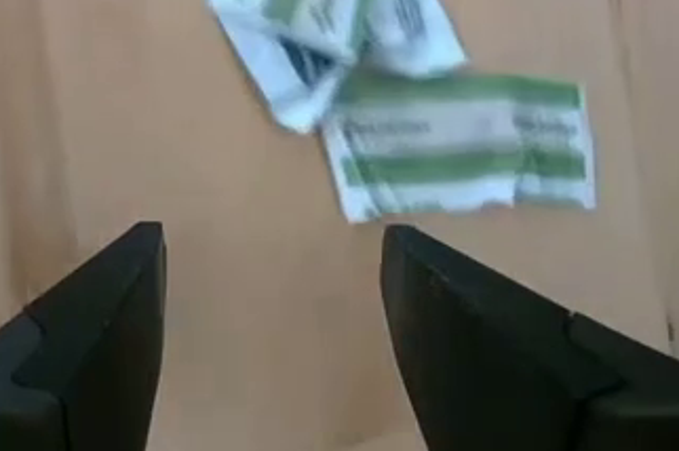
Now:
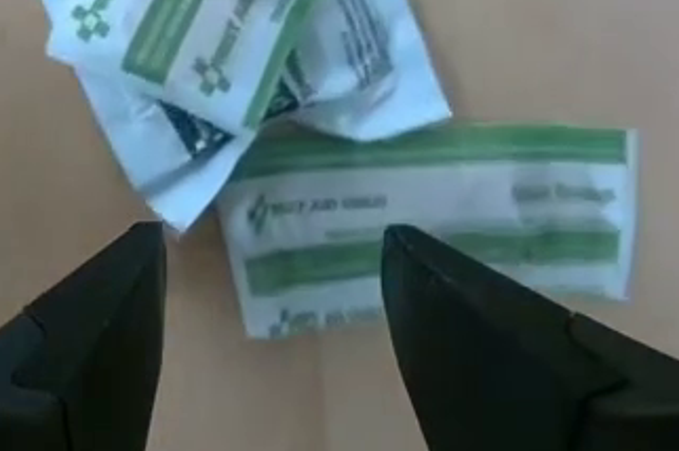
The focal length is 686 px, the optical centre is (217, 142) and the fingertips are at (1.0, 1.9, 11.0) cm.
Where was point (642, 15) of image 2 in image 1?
[574, 5]
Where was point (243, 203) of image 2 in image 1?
[337, 121]
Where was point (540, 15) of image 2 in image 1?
[513, 1]
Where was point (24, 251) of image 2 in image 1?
[192, 147]
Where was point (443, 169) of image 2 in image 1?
[465, 104]
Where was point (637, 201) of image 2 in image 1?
[592, 135]
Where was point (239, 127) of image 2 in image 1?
[344, 49]
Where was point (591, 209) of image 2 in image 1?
[563, 139]
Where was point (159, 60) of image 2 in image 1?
[286, 7]
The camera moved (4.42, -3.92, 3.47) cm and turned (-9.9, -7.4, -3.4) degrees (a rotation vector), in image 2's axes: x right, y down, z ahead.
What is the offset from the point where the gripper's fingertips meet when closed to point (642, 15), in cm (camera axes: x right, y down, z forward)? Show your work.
Same point in image 1: (574, 5)
Lens distortion: small
Corrected for the turn = (574, 5) rotated by (9.9, 7.4, 3.4) degrees = (731, -114)
Disparity in y = -114 - 15 = -129 px
Pixels from centre = -114 - 142 = -256 px
Depth = (focal length · move down - pixels from centre · move ahead) / disparity = (686 · (-3.92) - (-256) · 3.47) / (-129) = (-2689.12 - (-888.32)) / (-129) = -1800.8 / (-129) = 14.0 cm
Right of the camera = (x - centre x) · depth / focal length = (642 - 217) · 14.0 / 686 = 8.7 cm
Down from the camera = (y - centre y) · depth / focal length = (15 - 142) · 14.0 / 686 = -2.6 cm
From the fingertips = (right, down, depth) - fingertips = (8.7, -2.6, 14.0) - (1.0, 1.9, 11.0) = (7.7, -4.5, 3.0) cm
Would closing now pinch that exact spot? no
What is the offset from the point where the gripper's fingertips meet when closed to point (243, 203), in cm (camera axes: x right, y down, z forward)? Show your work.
Same point in image 1: (337, 121)
Lens distortion: small
Corrected for the turn = (337, 121) rotated by (9.9, 7.4, 3.4) degrees = (439, 8)
Disparity in x = 439 - 243 = 196 px
Pixels from centre = 439 - 217 = 222 px
Depth = (focal length · move right - pixels from centre · move ahead) / disparity = (686 · 4.42 - 222 · 3.47) / 196 = (3032.12 - 770.34) / 196 = 2261.78 / 196 = 11.5 cm
Right of the camera = (x - centre x) · depth / focal length = (243 - 217) · 11.5 / 686 = 0.4 cm
Down from the camera = (y - centre y) · depth / focal length = (203 - 142) · 11.5 / 686 = 1.0 cm
From the fingertips = (right, down, depth) - fingertips = (0.4, 1.0, 11.5) - (1.0, 1.9, 11.0) = (-0.6, -0.9, 0.5) cm
Would closing now pinch that exact spot? maybe
